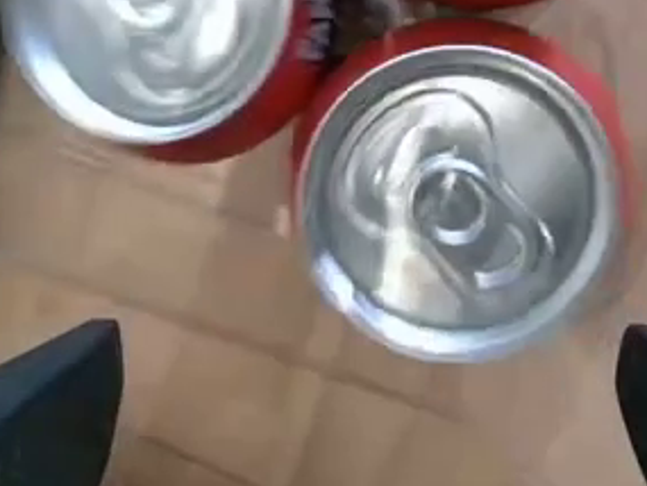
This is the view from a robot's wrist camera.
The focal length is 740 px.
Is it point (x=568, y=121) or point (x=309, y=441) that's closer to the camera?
point (x=568, y=121)

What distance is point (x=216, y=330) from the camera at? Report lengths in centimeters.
around 27.0 centimeters

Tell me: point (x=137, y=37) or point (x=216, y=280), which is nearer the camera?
point (x=137, y=37)

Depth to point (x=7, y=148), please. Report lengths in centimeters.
around 26.7 centimeters

